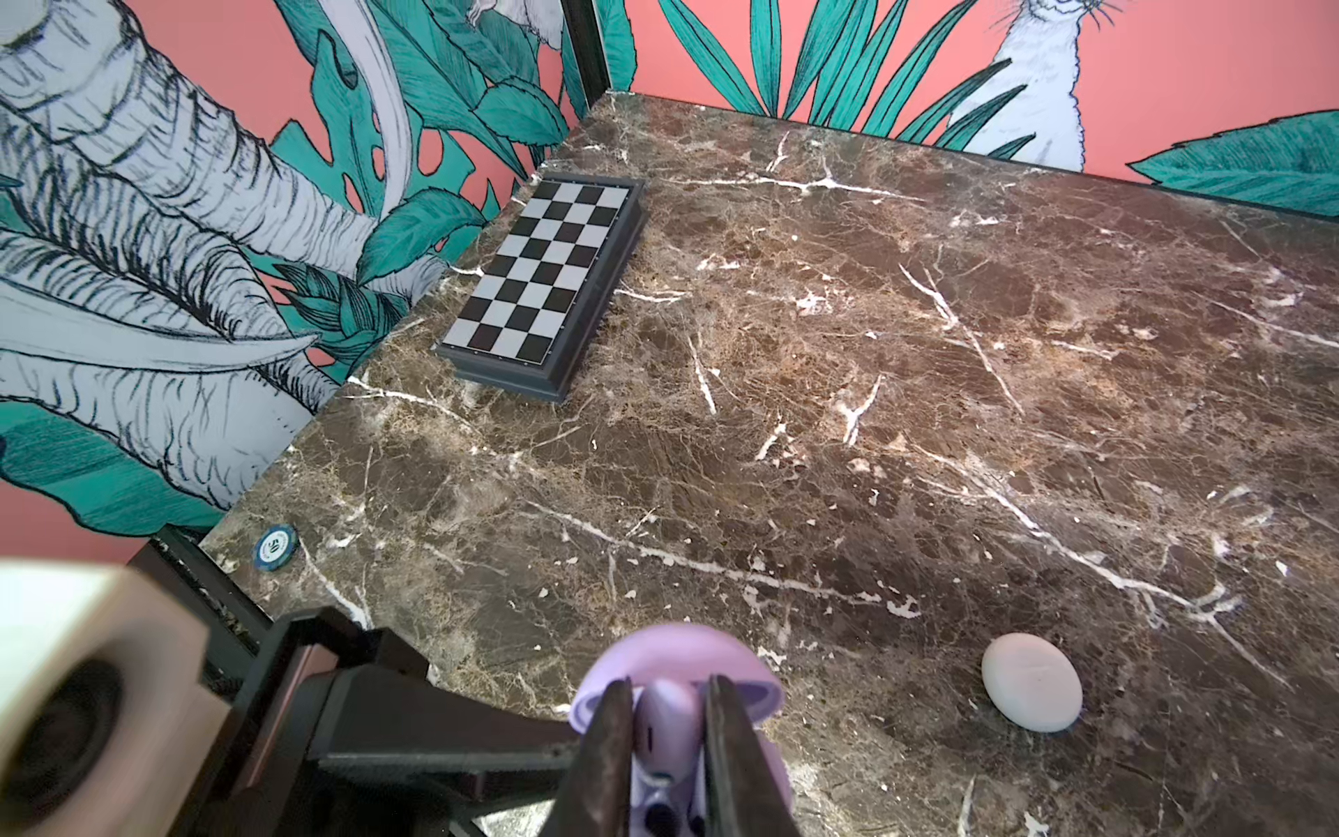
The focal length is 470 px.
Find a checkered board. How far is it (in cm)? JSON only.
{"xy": [523, 329], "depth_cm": 44.0}
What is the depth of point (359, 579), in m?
0.393
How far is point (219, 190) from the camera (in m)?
0.392
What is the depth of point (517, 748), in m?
0.113
